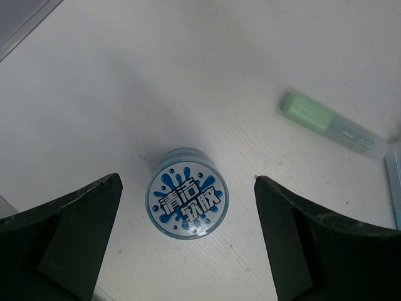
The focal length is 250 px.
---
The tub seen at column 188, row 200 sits 18.2 centimetres from the camera.
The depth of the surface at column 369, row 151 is 25.5 centimetres.
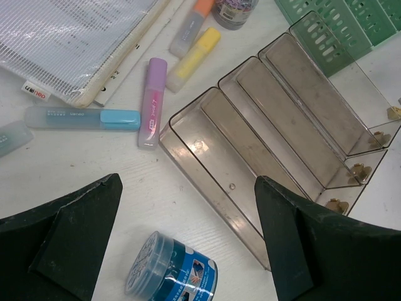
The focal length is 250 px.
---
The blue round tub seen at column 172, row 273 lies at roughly 21.8 centimetres from the camera.
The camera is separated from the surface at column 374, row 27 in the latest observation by 41.3 centimetres.
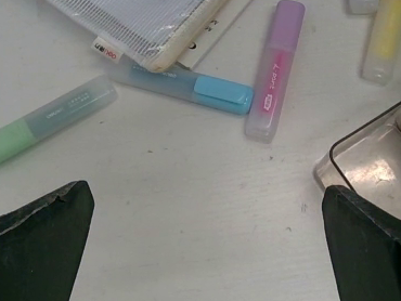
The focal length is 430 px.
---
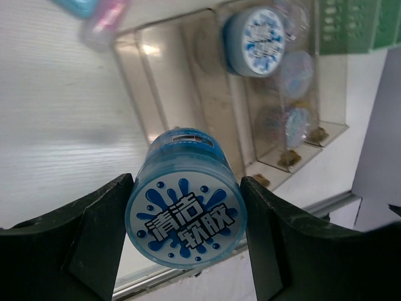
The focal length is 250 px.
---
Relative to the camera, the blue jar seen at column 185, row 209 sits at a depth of 11.7 centimetres.
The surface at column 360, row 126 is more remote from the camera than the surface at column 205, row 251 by 48.4 centimetres.
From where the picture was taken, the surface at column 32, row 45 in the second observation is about 25.9 centimetres away.
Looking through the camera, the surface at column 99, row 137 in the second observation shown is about 28.5 centimetres away.
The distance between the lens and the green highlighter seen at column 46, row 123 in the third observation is 34.0 centimetres.
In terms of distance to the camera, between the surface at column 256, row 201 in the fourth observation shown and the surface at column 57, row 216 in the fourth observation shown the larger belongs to the surface at column 256, row 201 in the fourth observation shown.
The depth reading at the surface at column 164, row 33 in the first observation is 23.4 centimetres.
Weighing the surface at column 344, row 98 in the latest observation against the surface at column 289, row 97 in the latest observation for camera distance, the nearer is the surface at column 289, row 97 in the latest observation.
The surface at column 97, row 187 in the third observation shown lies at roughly 33.6 centimetres from the camera.
